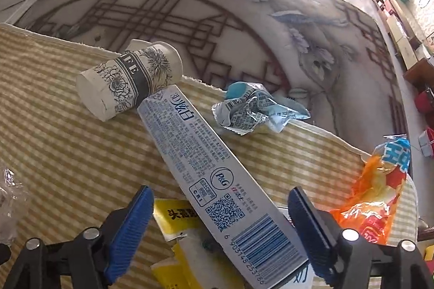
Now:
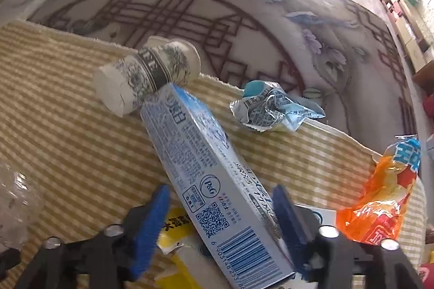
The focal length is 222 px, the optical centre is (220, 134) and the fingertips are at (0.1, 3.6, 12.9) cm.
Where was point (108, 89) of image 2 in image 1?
[90, 94]
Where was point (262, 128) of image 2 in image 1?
[243, 131]
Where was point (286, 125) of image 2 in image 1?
[270, 127]
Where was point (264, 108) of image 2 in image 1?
[245, 110]
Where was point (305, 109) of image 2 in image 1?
[289, 110]
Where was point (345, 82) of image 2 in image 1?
[332, 81]
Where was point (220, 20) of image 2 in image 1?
[204, 21]
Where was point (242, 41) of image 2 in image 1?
[226, 42]
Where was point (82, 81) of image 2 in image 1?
[66, 85]
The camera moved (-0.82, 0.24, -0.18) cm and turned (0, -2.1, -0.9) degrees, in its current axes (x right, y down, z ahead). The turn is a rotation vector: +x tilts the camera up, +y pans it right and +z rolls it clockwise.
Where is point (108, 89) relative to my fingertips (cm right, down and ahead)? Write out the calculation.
Same point in image 1: (90, 94)
Lens distortion: too large to triangulate
Estimated depth ≈ 15.3 cm
Right of the camera ≈ -8.6 cm
Down from the camera ≈ -3.5 cm
From the fingertips = (right, down, depth) - fingertips = (-8.6, -3.5, 15.3) - (0.1, 3.6, 12.9) = (-8.7, -7.1, 2.4) cm
Between the fingers? no
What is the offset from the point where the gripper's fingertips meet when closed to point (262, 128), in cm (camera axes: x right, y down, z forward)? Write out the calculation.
Same point in image 1: (243, 131)
Lens distortion: small
Corrected for the turn = (243, 131) rotated by (0, 2.1, 0.9) degrees = (251, 131)
Shift in x = 251 - 262 = -11 px
Pixels from centre = 251 - 220 = 31 px
Depth = (focal length × move right - pixels from centre × move ahead) / shift = (222 × (-0.82) - 31 × (-0.18)) / (-11) = (-182.04 - (-5.58)) / (-11) = -176.46 / (-11) = 16.0 cm
Right of the camera = (x - centre x) × depth / focal length = (262 - 220) × 16.0 / 222 = 3.0 cm
Down from the camera = (y - centre y) × depth / focal length = (128 - 134) × 16.0 / 222 = -0.4 cm
From the fingertips = (right, down, depth) - fingertips = (3.0, -0.4, 16.0) - (0.1, 3.6, 12.9) = (2.9, -4.0, 3.1) cm
Between the fingers? no
